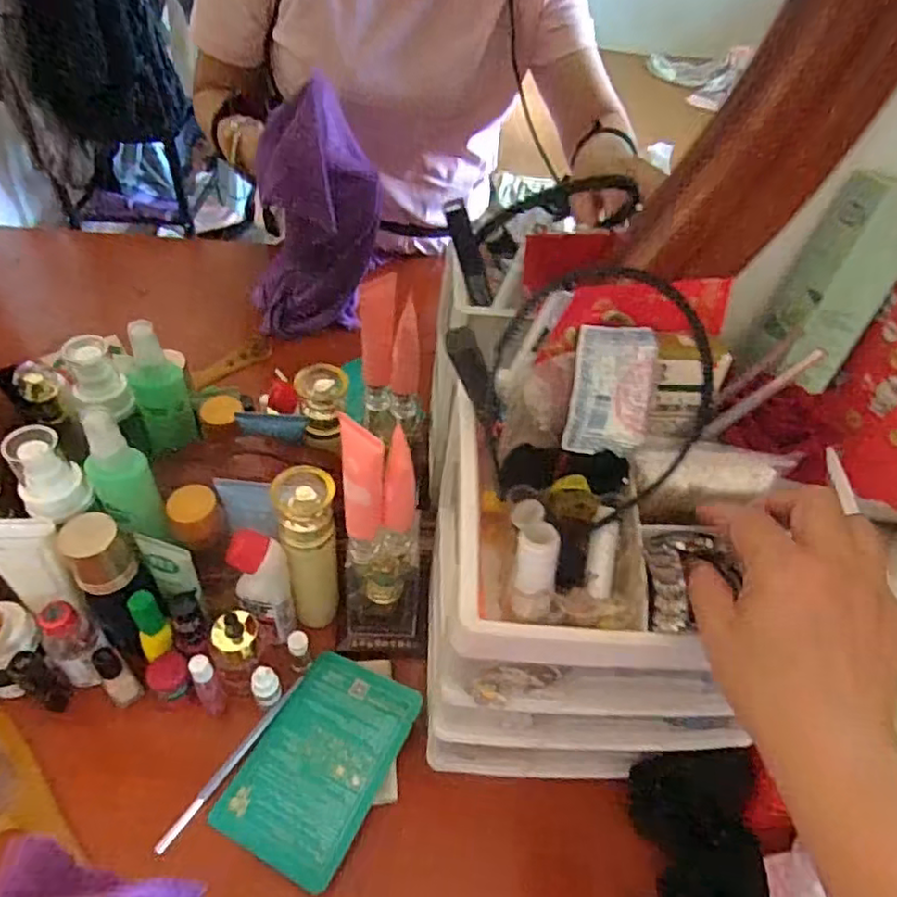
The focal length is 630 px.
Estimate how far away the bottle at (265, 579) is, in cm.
49.9
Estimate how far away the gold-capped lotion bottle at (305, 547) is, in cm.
51.2
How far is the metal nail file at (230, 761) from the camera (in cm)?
47.9
